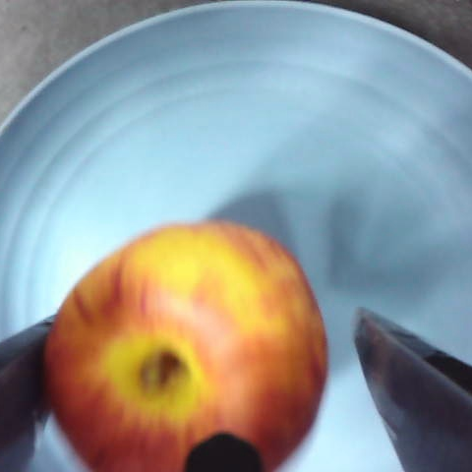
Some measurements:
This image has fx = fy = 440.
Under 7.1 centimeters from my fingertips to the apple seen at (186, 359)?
yes
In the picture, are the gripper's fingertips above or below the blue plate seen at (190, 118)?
below
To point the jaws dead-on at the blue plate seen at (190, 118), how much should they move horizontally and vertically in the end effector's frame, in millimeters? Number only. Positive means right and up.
(-9, 55)
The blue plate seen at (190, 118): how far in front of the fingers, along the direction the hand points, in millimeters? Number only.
42
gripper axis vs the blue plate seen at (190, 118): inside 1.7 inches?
no
